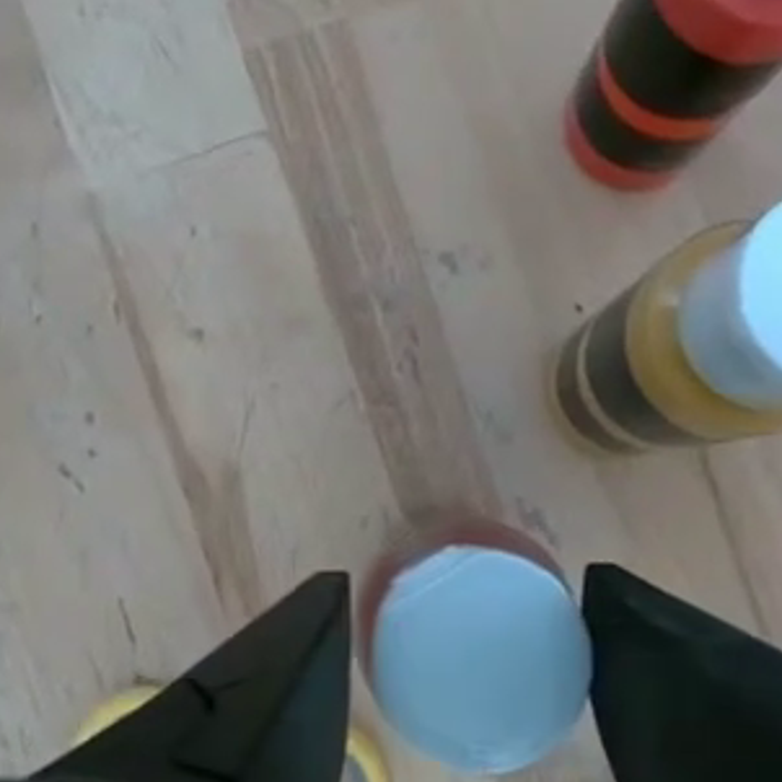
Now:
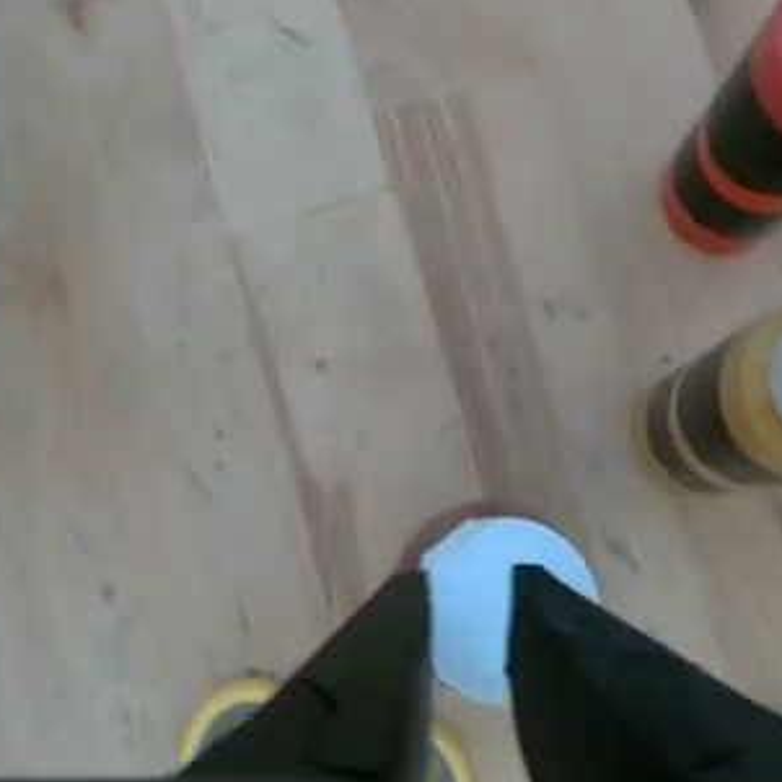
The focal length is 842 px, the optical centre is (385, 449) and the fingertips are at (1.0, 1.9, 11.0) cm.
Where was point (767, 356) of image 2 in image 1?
[675, 298]
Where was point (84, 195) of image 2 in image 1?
out of view
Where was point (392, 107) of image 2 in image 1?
[264, 42]
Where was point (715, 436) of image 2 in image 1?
[626, 392]
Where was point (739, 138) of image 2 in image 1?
[642, 56]
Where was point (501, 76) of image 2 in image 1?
[385, 1]
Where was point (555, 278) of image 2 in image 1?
[454, 227]
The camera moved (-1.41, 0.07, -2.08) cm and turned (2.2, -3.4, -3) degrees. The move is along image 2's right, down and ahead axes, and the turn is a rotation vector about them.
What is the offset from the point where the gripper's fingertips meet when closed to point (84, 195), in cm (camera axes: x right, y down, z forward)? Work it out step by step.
Match in image 1: out of view, so can't triangulate
Depth by eye ~ 23.1 cm
Right of the camera = (x - centre x) * depth / focal length = (84 - 385) * 23.1 / 842 = -8.3 cm
Down from the camera = (y - centre y) * depth / focal length = (195 - 449) * 23.1 / 842 = -7.0 cm
From the fingertips = (right, down, depth) - fingertips = (-8.3, -7.0, 23.1) - (1.0, 1.9, 11.0) = (-9.3, -8.9, 12.1) cm
Is that point where the fingertips would close? no
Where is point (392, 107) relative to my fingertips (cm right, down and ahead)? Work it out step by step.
Match in image 1: (264, 42)
Lens distortion: small
Without the rotation = (264, 42) rotated by (-2.2, 3.4, 3) degrees = (336, 79)
Shift in x = 336 - 392 = -56 px
Pixels from centre = 336 - 385 = -49 px
Depth = (focal length * move right - pixels from centre * move ahead) / shift = (842 * (-1.41) - (-49) * (-2.08)) / (-56) = (-1187.22 - 101.92) / (-56) = -1289.14 / (-56) = 23.0 cm
Right of the camera = (x - centre x) * depth / focal length = (392 - 385) * 23.0 / 842 = 0.2 cm
Down from the camera = (y - centre y) * depth / focal length = (107 - 449) * 23.0 / 842 = -9.3 cm
From the fingertips = (right, down, depth) - fingertips = (0.2, -9.3, 23.0) - (1.0, 1.9, 11.0) = (-0.8, -11.2, 12.0) cm
Is that point where the fingertips would close? no
